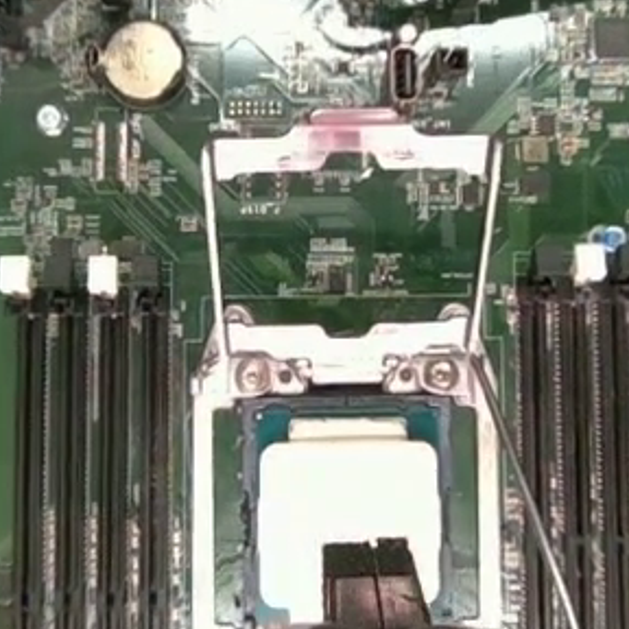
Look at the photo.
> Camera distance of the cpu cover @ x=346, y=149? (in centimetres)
roughly 22.2 centimetres
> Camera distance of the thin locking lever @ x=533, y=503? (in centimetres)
roughly 21.4 centimetres
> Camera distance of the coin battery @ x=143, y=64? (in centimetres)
roughly 21.7 centimetres
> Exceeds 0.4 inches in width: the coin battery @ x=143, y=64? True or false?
true
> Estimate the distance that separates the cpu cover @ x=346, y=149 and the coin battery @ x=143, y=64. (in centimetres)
roughly 5.5 centimetres
